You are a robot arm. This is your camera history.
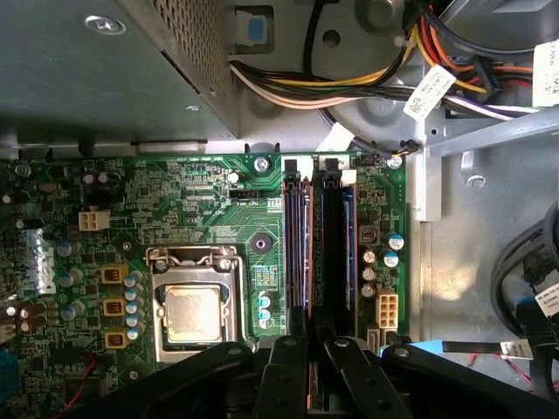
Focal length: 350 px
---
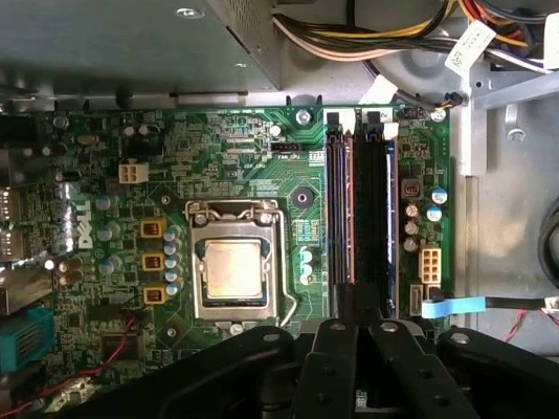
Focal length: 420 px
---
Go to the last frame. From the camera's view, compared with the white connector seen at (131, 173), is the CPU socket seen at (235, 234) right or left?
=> right
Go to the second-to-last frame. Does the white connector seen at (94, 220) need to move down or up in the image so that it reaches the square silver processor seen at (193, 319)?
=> down
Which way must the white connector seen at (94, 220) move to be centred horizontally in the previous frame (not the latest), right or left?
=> right
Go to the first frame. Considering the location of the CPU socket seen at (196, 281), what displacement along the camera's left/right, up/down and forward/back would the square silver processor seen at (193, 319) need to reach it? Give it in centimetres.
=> right: 0.2, up: 2.1, back: 0.1
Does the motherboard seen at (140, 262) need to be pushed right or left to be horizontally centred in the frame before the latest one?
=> right
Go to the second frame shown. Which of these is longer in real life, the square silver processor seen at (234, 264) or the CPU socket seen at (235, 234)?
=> CPU socket
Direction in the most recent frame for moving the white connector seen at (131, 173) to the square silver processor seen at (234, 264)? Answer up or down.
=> down
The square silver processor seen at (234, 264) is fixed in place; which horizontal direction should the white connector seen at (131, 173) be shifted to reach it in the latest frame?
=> right
